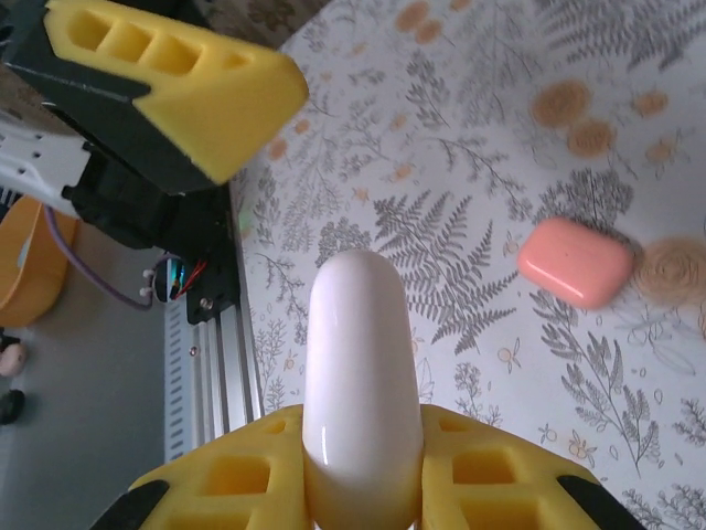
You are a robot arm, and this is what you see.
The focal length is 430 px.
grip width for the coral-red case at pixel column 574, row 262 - 5.8 cm
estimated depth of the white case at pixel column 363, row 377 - 7.4 cm
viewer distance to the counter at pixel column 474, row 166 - 33.6 cm
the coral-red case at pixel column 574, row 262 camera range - 24.8 cm
